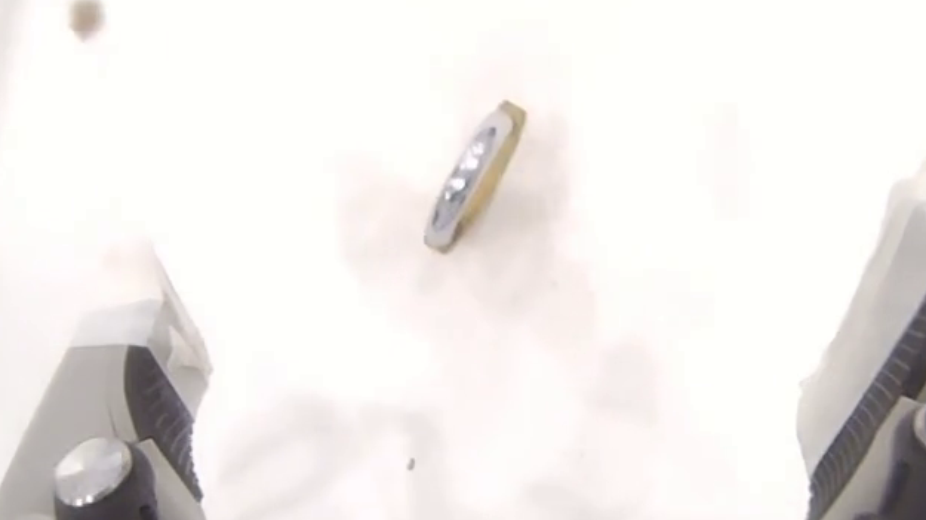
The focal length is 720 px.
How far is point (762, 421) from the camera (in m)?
0.24
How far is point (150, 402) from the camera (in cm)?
9.7
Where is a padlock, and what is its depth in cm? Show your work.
Position in the image: (476, 175)
Edge pixels: (435, 249), (515, 105)
Span in the image = sqrt((515 - 435)^2 + (249 - 105)^2) = 165 px
Actual span ≈ 5.2 cm
Depth = focal length * actual span / span in the image = 720 * 5.2 / 165 = 22.7 cm
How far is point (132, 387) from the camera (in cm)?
9.5
